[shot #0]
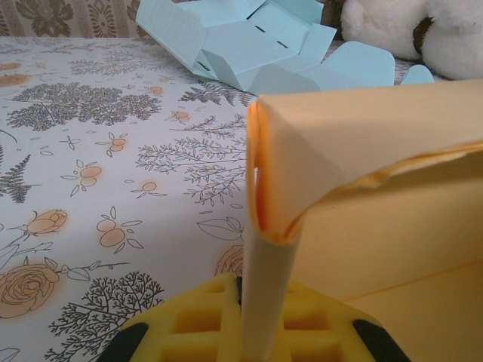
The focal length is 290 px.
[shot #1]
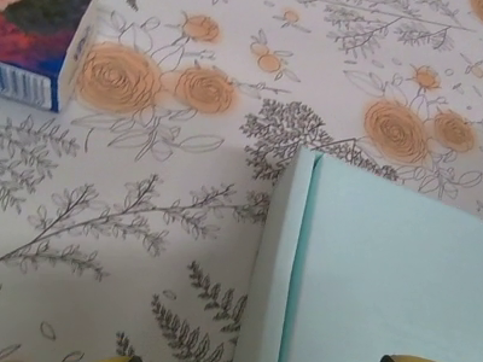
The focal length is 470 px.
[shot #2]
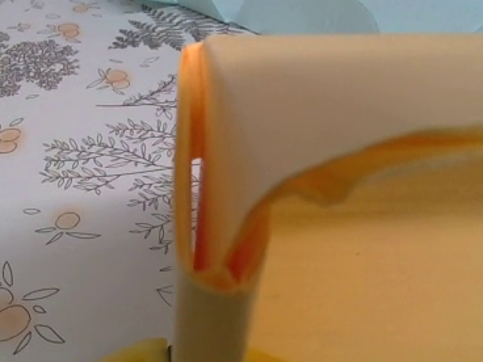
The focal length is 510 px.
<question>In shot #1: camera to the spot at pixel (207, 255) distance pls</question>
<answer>Around 18.6 centimetres</answer>
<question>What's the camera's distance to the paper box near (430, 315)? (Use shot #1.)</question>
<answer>Around 15.6 centimetres</answer>
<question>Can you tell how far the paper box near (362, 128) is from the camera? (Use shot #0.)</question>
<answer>Around 5.2 centimetres</answer>
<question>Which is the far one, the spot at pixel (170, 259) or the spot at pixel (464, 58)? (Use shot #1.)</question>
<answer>The spot at pixel (464, 58)</answer>
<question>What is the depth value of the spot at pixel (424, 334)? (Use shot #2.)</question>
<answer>Around 11.4 centimetres</answer>
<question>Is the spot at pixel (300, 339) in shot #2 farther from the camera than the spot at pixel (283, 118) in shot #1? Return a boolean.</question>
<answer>False</answer>
